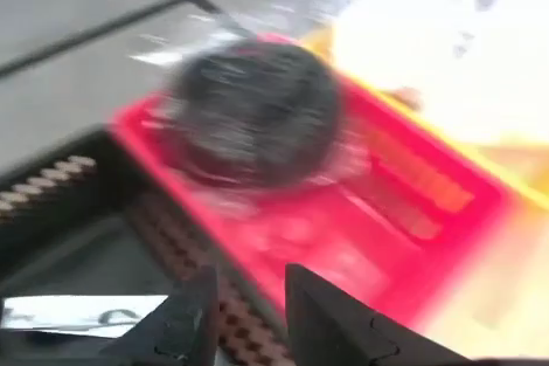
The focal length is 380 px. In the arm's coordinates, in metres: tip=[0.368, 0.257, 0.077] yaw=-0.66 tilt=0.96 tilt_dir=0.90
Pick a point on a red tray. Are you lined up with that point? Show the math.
Red tray: at (405, 222)
Going straight down, the gripper lands at: (247, 326)
Error right in the image ≈ 0.091 m
Error up in the image ≈ 0.068 m
Image right, in the arm's axes = (cos(yaw), sin(yaw)) = (cos(-0.66), sin(-0.66)) = (0.790, -0.613)
Image up, in the arm's axes = (-sin(yaw), cos(yaw)) = (0.613, 0.790)
Move = error right × image right + error up × image up = 0.091 × (0.790, -0.613) + 0.068 × (0.613, 0.790) = (0.114, -0.002) m
Goal = tip + move = (0.368, 0.257) + (0.114, -0.002) = (0.482, 0.255) m
Distance to move = √(0.114² + (-0.002)²) = 0.114 m
Lined up (within 0.02 m)? 0.114 ≥ 0.02, so no
